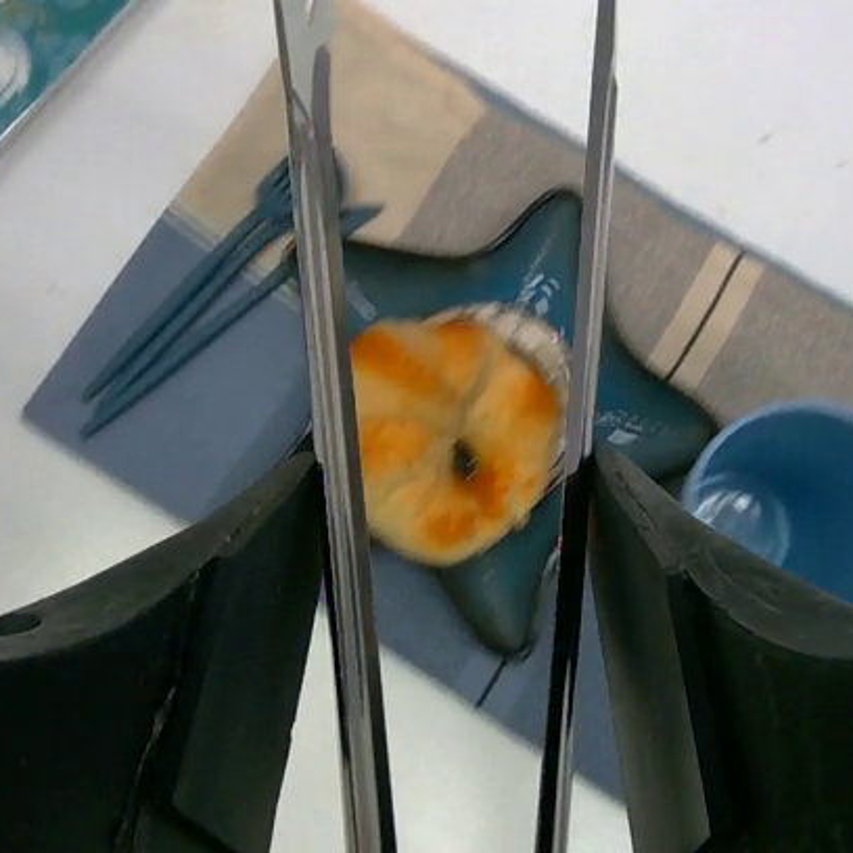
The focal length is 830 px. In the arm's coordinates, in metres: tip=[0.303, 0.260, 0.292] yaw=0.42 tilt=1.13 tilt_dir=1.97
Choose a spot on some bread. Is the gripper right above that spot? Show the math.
Bread: at (442, 437)
Where the gripper would land: (455, 526)
Error right in the image ≈ -0.005 m
Error up in the image ≈ 0.037 m
Image right, in the arm's axes = (cos(yaw), sin(yaw)) = (cos(0.42), sin(0.42)) = (0.913, 0.408)
Image up, in the arm's axes = (-sin(yaw), cos(yaw)) = (-0.408, 0.913)
Move = error right * image right + error up * image up = -0.005 * (0.913, 0.408) + 0.037 * (-0.408, 0.913) = (-0.020, 0.032) m
Goal = tip + move = (0.303, 0.260) + (-0.020, 0.032) = (0.283, 0.292) m
Length of the move = sqrt((-0.020)^2 + 0.032^2) = 0.038 m
Lined up (within 0.02 m)? 0.038 >= 0.02, so no
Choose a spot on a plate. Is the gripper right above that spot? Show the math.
Plate: at (523, 258)
Where the gripper would land: (455, 526)
Error right in the image ≈ 0.034 m
Error up in the image ≈ 0.128 m
Image right, in the arm's axes = (cos(yaw), sin(yaw)) = (cos(0.42), sin(0.42)) = (0.913, 0.408)
Image up, in the arm's axes = (-sin(yaw), cos(yaw)) = (-0.408, 0.913)
Move = error right * image right + error up * image up = 0.034 * (0.913, 0.408) + 0.128 * (-0.408, 0.913) = (-0.021, 0.131) m
Goal = tip + move = (0.303, 0.260) + (-0.021, 0.131) = (0.282, 0.391) m
Length of the move = sqrt((-0.021)^2 + 0.131^2) = 0.133 m
Lined up (within 0.02 m)? 0.133 >= 0.02, so no
